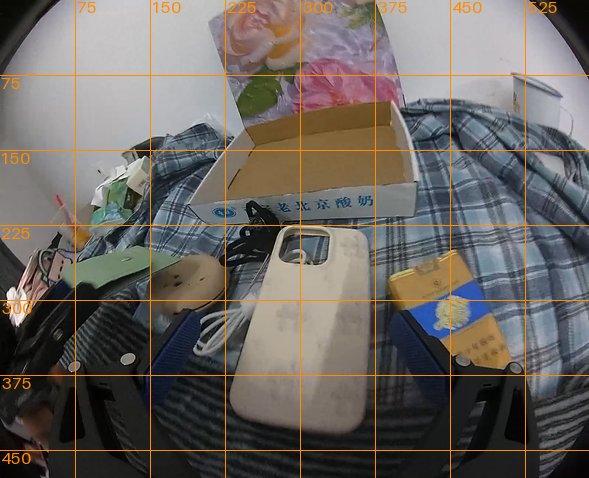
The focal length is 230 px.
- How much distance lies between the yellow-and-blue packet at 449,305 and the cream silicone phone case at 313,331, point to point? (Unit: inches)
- 3.2 inches.
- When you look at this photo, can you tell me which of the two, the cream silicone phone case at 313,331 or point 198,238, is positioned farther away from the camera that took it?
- Point 198,238.
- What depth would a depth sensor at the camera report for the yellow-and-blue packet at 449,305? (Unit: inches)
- 4.1 inches.
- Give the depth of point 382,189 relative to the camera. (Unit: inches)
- 6.1 inches.
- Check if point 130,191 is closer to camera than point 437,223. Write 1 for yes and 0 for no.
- 0
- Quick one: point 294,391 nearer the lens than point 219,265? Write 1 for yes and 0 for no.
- 1
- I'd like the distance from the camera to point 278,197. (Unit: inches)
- 7.4 inches.
